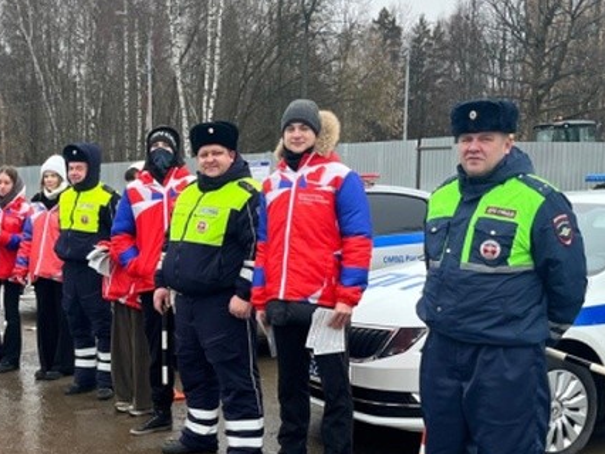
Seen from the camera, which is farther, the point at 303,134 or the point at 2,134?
the point at 2,134

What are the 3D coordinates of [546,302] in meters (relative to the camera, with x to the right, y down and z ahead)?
(1.00, 0.32, 4.34)

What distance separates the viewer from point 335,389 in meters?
5.48

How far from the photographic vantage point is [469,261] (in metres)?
4.34

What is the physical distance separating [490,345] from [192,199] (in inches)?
89.9

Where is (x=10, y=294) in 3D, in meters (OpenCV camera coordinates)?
(-2.65, 0.61, 8.85)

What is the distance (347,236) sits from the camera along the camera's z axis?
17.8 feet

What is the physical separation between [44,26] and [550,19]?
22.2 m

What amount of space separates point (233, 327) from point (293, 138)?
118cm

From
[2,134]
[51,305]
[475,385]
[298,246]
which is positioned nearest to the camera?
[475,385]

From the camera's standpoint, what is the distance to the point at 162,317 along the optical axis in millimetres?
6990

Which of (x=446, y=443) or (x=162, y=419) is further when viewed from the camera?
(x=162, y=419)

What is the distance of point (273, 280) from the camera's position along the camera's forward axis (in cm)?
549

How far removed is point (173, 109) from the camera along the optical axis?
39.2 metres

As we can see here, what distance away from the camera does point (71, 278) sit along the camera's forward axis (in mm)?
7894

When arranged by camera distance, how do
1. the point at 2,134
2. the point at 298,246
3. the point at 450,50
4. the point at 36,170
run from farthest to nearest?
the point at 450,50 → the point at 2,134 → the point at 36,170 → the point at 298,246

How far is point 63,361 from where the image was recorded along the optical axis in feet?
28.9

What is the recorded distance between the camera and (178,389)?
8.57 m

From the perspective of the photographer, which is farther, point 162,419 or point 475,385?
point 162,419

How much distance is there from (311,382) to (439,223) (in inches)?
80.6

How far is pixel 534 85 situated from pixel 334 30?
9.39m

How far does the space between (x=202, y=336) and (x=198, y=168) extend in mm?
996

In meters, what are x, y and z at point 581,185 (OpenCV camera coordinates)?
(6.35, -0.93, 24.37)
